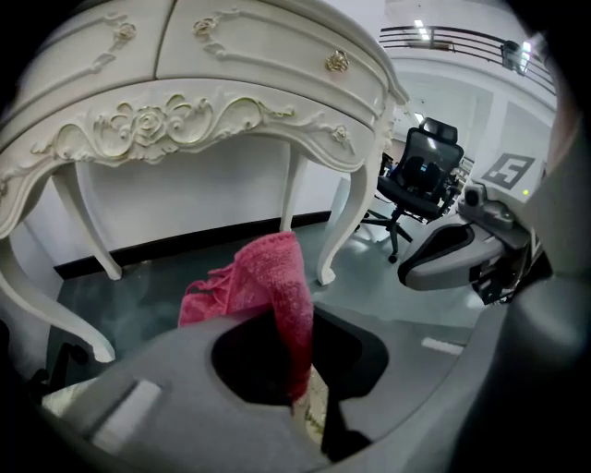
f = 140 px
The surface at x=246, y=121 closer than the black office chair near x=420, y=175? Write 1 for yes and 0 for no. 1
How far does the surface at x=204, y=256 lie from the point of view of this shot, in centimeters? Roughly 63.9 cm.
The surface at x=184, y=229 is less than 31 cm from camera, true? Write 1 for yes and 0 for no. 0
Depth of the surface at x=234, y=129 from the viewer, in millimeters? The surface at x=234, y=129 sits about 133 mm away.
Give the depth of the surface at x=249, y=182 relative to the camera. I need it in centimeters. The camera is 62.1 cm from the surface at x=249, y=182.
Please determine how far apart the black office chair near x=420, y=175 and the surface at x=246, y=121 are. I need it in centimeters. My estimate is 150.8 cm.
